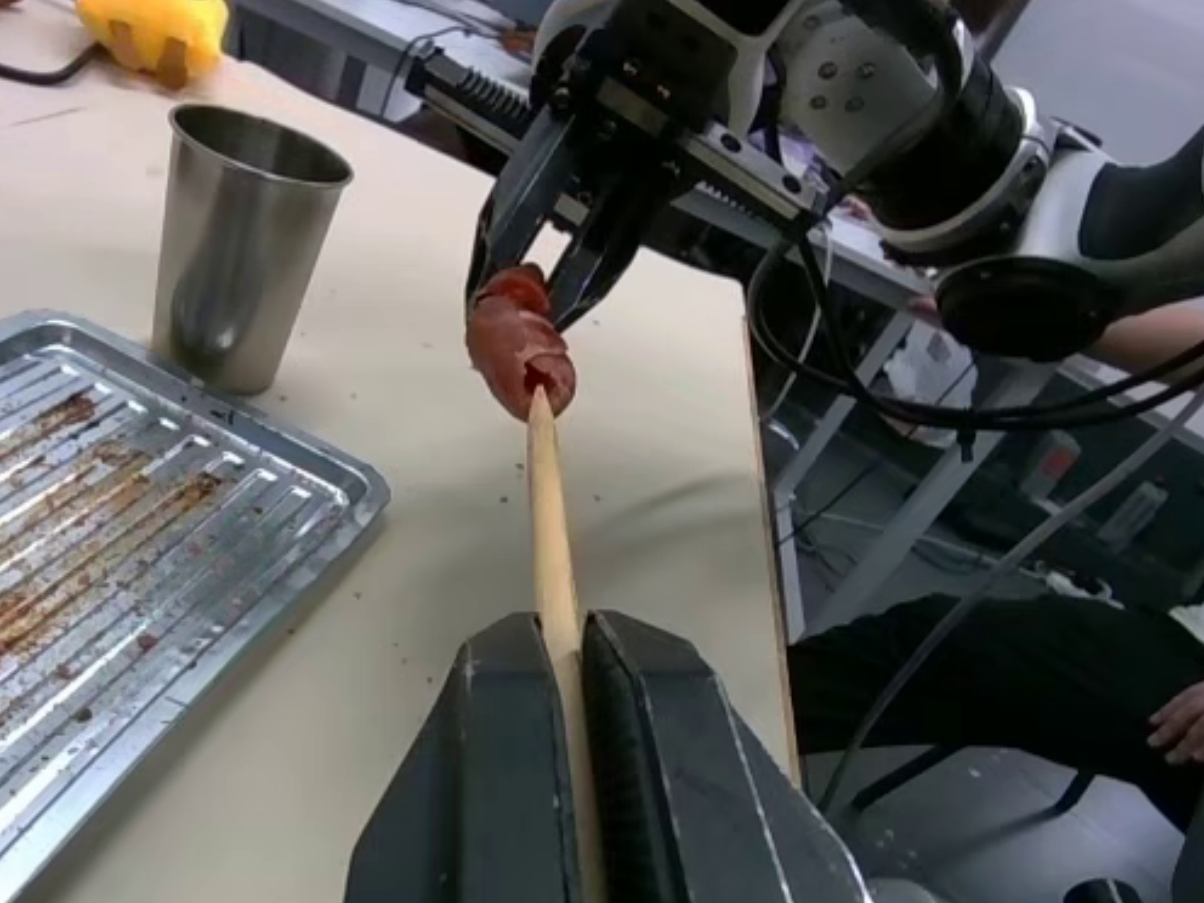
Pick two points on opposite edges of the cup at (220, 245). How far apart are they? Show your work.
Real size ≈ 5.1 cm
Edges: (164, 224), (309, 280)
Size in pixels = √((309 − 164)² + (280 − 224)²) = 155 px
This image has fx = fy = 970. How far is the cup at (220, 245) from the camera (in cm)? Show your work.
Depth = focal length × real size / size in pixels = 970 × 5.1 / 155 = 31.9 cm
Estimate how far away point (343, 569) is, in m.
0.30
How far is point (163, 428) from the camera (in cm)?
31.9
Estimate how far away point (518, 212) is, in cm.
23.4
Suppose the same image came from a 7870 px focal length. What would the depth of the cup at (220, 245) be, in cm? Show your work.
Depth = focal length × real size / size in pixels = 7870 × 5.1 / 155 = 258.9 cm
